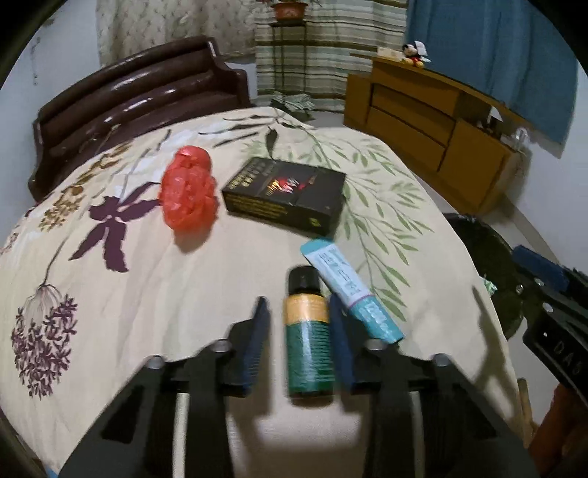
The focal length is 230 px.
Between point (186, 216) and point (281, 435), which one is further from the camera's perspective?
point (186, 216)

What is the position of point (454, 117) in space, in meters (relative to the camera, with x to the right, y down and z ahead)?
(0.825, -0.682, 0.827)

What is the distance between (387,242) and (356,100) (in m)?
1.776

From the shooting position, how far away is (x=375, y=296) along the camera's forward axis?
0.122 meters

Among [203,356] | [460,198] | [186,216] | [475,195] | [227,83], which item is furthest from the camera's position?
[227,83]

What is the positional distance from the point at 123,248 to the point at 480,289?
0.978 feet

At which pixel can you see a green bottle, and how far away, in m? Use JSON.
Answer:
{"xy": [307, 331], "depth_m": 0.102}

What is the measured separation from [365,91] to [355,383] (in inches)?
70.88

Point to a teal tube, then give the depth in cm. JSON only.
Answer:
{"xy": [349, 287], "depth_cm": 12.6}

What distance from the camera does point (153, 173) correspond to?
225 mm

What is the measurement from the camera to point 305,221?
160 mm

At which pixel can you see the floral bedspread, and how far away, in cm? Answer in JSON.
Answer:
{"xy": [184, 294], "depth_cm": 13.2}

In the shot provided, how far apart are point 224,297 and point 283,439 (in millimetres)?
91

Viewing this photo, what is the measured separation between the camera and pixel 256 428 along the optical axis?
8.5cm

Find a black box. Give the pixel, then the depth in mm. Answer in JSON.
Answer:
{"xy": [287, 191], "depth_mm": 162}

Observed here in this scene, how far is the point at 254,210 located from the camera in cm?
17.1

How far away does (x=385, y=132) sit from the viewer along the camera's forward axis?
136.7cm

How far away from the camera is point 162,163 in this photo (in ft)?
0.786

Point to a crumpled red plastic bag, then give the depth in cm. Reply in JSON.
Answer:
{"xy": [187, 191], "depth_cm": 14.4}

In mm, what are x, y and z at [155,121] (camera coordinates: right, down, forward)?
(-1021, -907, 1196)

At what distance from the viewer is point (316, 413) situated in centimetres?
9.1

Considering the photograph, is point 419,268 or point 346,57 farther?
point 346,57
